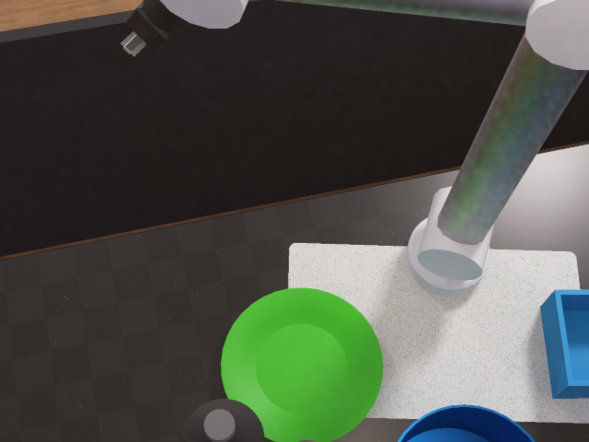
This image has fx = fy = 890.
The plate at (303, 365) is at a depth of 4.0 feet.
In the depth comparison of point (586, 212) and point (561, 124), the closer one is point (586, 212).
Looking at point (481, 61) and point (118, 29), the camera sits closer to point (118, 29).
Of point (467, 85) and point (564, 302), the one nearer the lens is point (564, 302).
The scene depth at point (432, 348) is 4.0 feet.
distance from the plate at (303, 365) to point (432, 348) is roughly 0.6 feet
